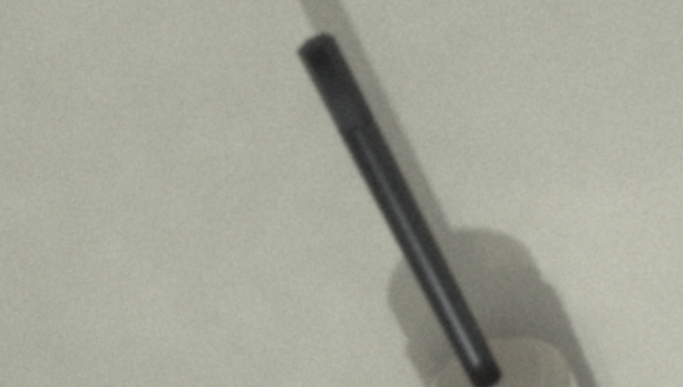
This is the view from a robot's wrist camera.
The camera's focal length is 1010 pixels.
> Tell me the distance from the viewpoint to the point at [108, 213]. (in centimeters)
13.0
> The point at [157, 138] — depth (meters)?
0.124
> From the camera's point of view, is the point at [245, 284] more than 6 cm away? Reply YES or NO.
YES.
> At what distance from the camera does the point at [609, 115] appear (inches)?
4.8
